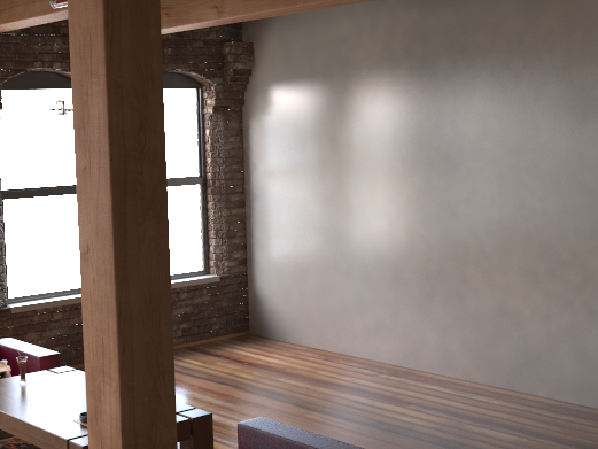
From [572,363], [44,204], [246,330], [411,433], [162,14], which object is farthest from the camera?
[246,330]

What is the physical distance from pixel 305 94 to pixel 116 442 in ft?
20.4

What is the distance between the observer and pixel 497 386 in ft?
28.5

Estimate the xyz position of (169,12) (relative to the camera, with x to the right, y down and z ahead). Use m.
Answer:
(-1.12, -1.84, 8.72)

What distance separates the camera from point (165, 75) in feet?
33.9

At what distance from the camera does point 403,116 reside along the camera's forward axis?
9184 millimetres

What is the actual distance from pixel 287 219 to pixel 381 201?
133cm

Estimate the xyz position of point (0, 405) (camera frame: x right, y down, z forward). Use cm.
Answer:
(-188, 114, 631)

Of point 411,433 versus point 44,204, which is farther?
point 44,204

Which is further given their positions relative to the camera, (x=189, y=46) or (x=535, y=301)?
(x=189, y=46)

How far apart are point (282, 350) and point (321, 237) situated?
121cm

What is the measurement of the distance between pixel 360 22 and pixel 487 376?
339 cm

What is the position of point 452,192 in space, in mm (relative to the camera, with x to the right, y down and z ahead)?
(1316, -277, 8851)

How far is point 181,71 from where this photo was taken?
10.3m

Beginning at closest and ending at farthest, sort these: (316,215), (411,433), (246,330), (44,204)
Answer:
(411,433) → (44,204) → (316,215) → (246,330)

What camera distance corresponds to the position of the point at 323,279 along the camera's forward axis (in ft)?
33.3

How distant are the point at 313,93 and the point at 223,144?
1.24 meters

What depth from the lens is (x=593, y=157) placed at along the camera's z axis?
784cm

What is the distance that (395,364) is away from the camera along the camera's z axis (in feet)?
31.3

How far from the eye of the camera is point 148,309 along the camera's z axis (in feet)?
14.4

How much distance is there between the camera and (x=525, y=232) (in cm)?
835

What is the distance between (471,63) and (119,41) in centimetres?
493

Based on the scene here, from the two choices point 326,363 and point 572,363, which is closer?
point 572,363
